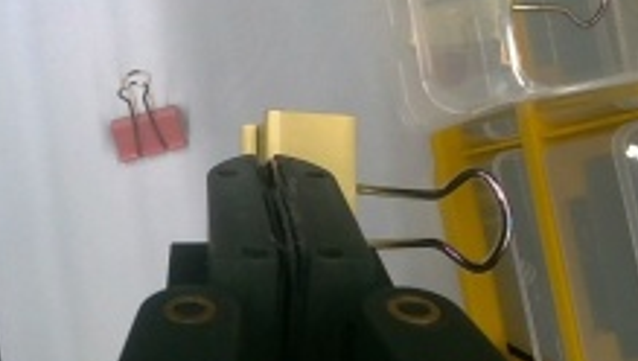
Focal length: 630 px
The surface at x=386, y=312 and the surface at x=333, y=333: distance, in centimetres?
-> 1.2 cm
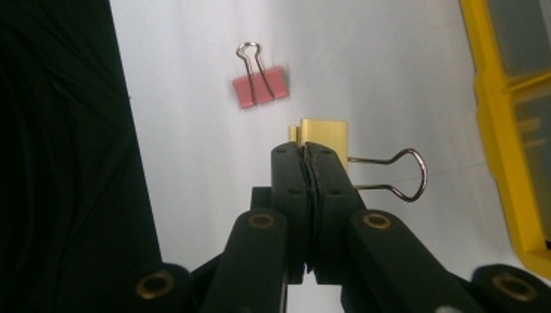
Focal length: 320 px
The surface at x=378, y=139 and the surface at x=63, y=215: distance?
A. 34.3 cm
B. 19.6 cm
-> A. 34.3 cm
